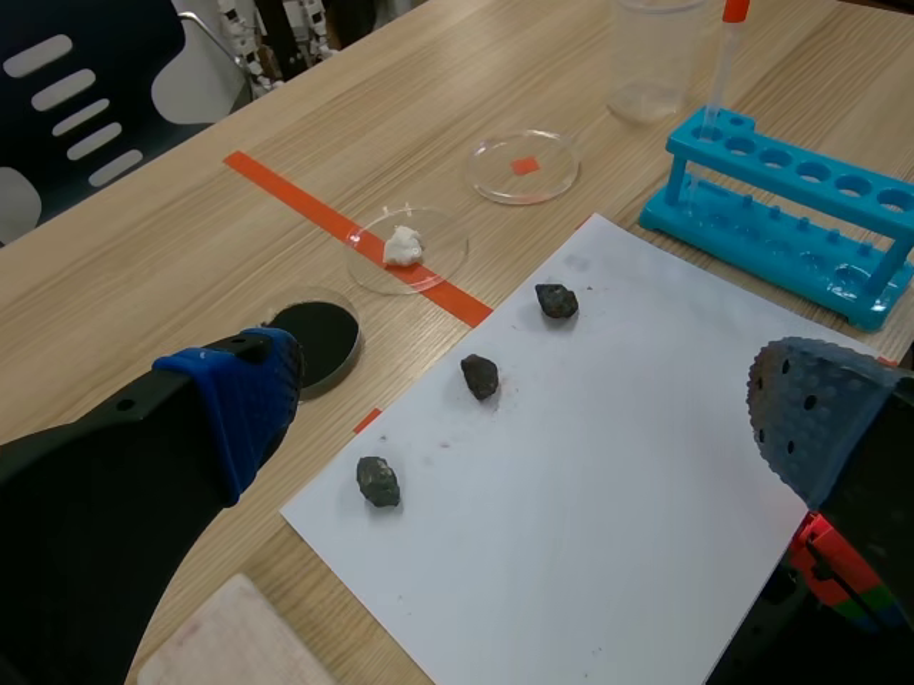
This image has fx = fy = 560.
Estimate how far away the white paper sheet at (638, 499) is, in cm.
30.5
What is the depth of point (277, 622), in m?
0.263
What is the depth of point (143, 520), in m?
0.075
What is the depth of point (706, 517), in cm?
28.3
